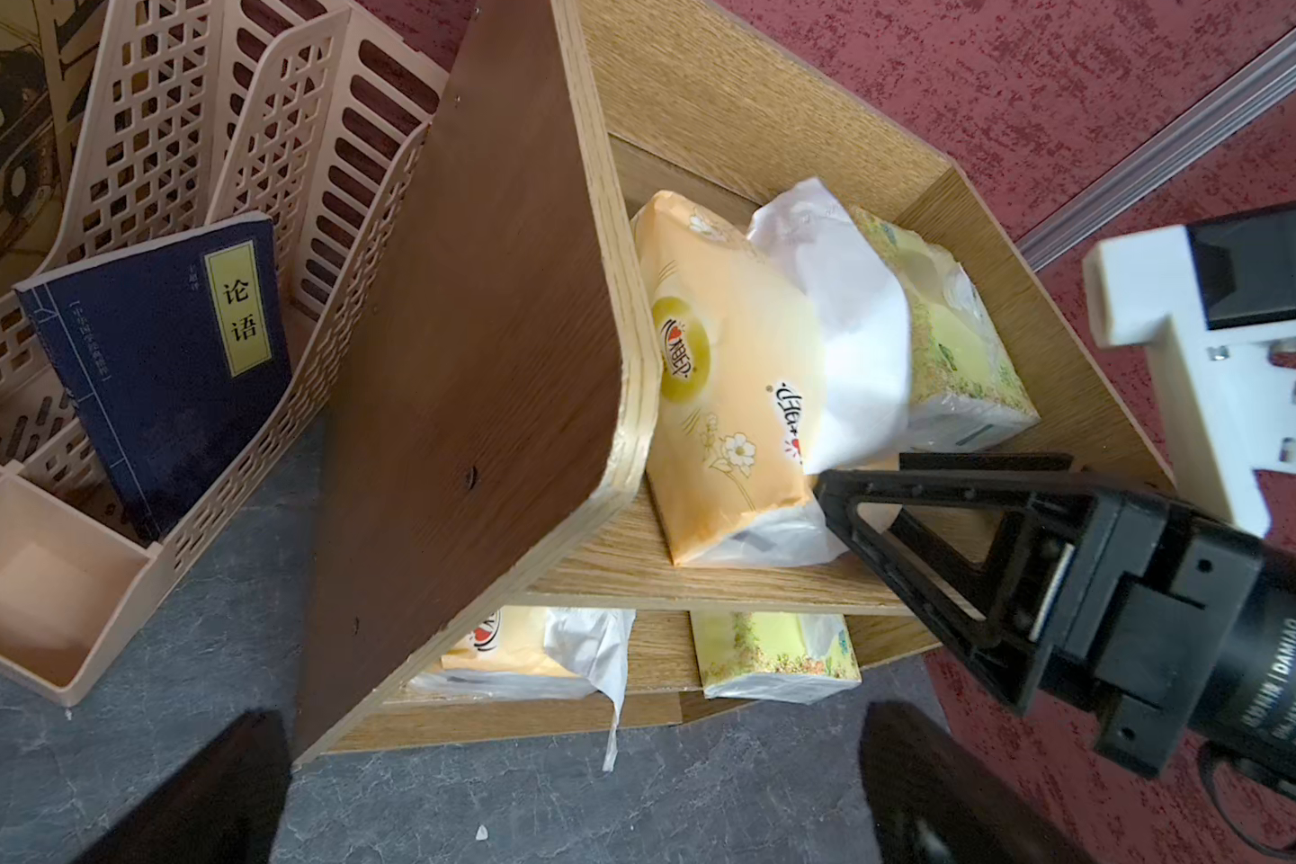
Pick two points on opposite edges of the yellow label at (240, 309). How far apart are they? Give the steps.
Real span ≈ 8.4 cm
Endpoints: (228, 248), (253, 367)
Span in the image = √((253 - 228)² + (367 - 248)²) = 122 px
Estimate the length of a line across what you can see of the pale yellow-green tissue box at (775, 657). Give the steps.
Real span ≈ 9.6 cm
Endpoints: (698, 656), (855, 659)
Span in the image = √((855 - 698)² + (659 - 656)²) = 157 px
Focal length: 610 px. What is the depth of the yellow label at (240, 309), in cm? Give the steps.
Depth = focal length · real span / span in the image = 610 · 8.4 / 122 = 42.0 cm
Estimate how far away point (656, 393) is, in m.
0.129
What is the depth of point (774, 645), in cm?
34.3
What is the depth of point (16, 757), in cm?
33.2
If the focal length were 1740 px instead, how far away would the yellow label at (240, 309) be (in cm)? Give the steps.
Depth = focal length · real span / span in the image = 1740 · 8.4 / 122 = 119.8 cm
